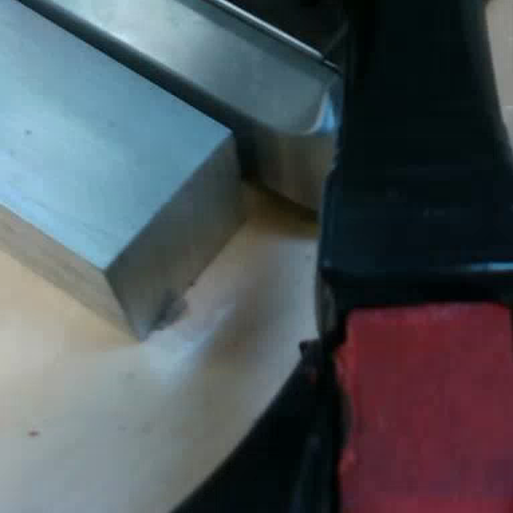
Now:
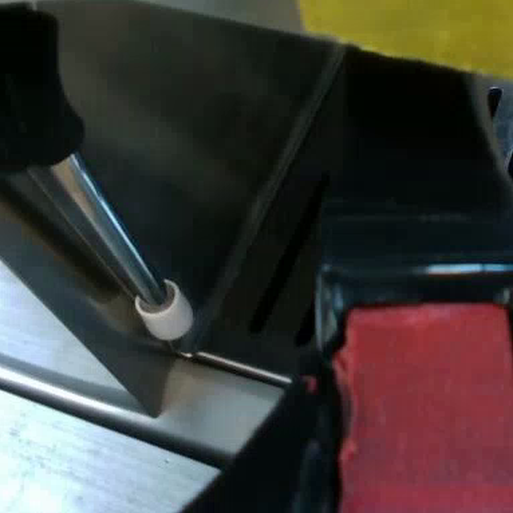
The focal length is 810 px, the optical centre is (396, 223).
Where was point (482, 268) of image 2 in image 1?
moved
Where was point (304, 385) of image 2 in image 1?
on the gripper
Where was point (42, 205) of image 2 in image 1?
out of view
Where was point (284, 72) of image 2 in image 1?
out of view
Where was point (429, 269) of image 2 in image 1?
moved
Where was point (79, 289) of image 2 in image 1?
out of view
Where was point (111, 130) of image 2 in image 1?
out of view
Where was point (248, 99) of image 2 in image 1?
out of view
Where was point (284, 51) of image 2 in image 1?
out of view
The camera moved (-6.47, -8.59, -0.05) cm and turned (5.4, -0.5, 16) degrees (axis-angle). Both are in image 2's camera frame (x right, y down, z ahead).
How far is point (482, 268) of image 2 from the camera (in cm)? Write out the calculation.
Same point in image 1: it moved, so can't triangulate
Depth by eye ≈ 9.7 cm
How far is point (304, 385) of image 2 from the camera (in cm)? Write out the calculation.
Same point in image 1: it moves with the camera, so can't triangulate
Depth by eye ≈ 10.0 cm
